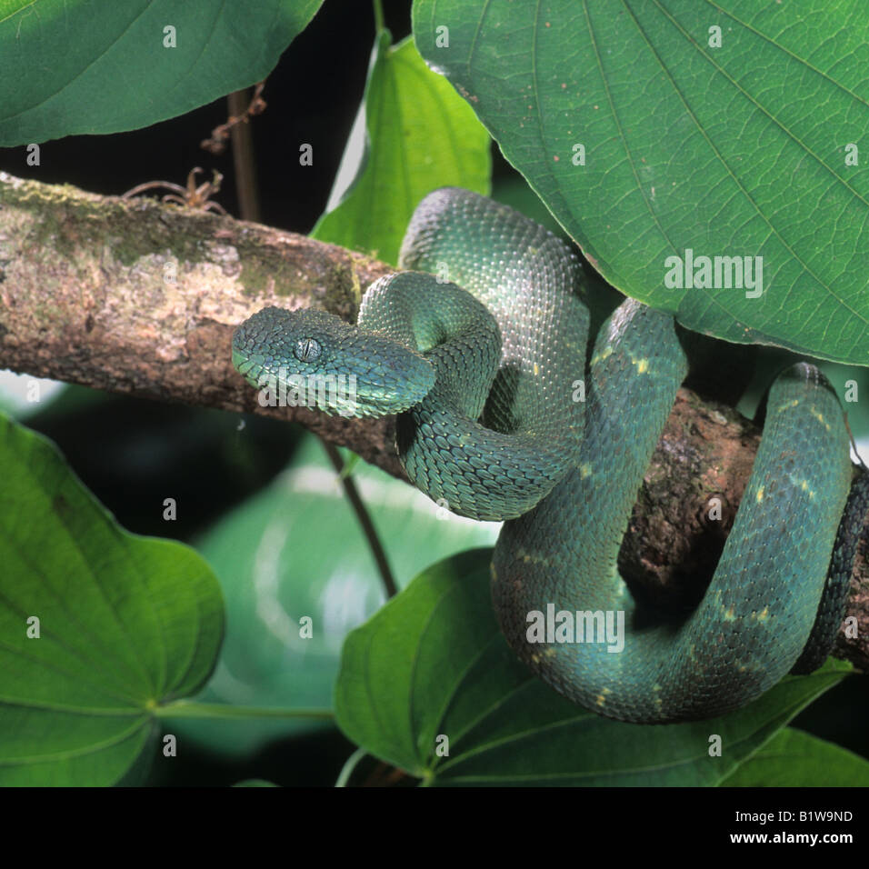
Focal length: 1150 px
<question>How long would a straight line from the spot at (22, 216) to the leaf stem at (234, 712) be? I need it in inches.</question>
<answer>3.4 inches</answer>
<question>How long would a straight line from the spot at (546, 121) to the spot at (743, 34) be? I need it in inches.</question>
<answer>1.0 inches</answer>
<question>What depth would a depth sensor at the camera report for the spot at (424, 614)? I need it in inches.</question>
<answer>7.3 inches</answer>
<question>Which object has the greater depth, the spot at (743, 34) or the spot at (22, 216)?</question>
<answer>the spot at (22, 216)</answer>
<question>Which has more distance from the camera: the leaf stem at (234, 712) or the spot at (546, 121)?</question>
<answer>the leaf stem at (234, 712)</answer>
